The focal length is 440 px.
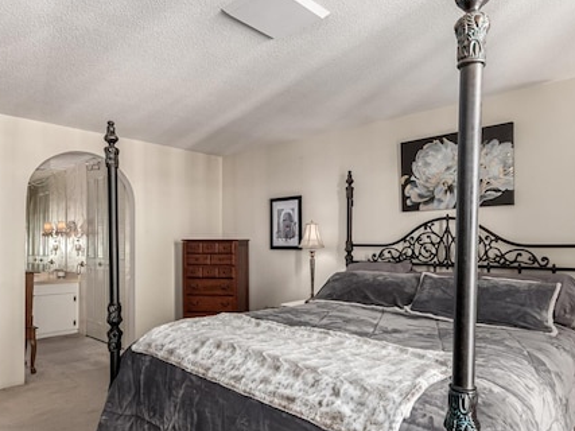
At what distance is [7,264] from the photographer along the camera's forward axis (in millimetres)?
4028

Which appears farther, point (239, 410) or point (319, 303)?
point (319, 303)

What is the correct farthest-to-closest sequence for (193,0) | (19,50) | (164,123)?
(164,123) → (19,50) → (193,0)

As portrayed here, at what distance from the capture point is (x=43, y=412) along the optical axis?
10.9 ft

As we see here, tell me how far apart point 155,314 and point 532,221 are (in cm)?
402

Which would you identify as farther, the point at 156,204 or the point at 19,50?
the point at 156,204

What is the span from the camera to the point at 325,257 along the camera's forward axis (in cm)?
451

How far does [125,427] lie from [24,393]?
2060mm

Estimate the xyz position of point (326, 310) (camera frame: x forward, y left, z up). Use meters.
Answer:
(3.11, -0.28, -0.69)

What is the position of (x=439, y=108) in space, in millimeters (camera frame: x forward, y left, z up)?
(3707, -1292, 900)

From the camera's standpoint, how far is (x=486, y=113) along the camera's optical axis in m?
3.45

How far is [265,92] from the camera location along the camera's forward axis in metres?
3.39

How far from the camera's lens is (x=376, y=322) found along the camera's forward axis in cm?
269

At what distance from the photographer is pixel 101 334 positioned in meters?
5.83

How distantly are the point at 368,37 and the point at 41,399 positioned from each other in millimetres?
3708

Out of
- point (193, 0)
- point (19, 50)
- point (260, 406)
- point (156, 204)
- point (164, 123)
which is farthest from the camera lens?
point (156, 204)

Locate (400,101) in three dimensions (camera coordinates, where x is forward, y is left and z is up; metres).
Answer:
(3.55, -0.92, 0.91)

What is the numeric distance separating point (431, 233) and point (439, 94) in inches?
44.6

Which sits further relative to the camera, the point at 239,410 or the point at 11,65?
the point at 11,65

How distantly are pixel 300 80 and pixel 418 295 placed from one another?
173 cm

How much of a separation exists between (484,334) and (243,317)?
4.61 ft

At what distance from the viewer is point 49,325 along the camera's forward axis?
5889 mm

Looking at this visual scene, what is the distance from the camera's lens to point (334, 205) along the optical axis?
176 inches
